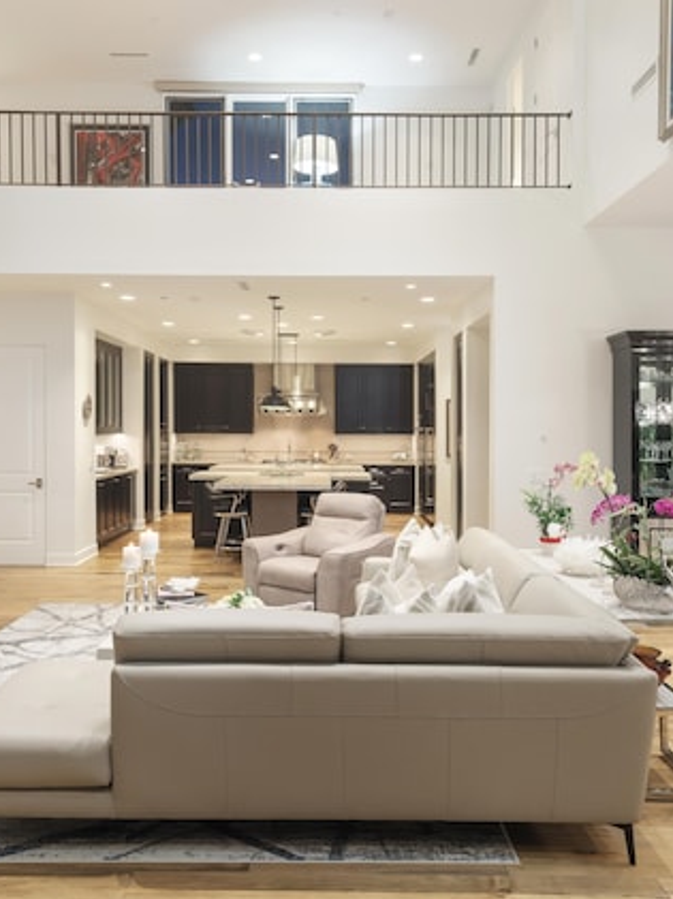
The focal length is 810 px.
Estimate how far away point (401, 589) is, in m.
3.111
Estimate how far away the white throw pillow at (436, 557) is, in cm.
437.5
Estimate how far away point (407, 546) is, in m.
4.613
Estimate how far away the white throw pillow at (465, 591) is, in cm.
305.3
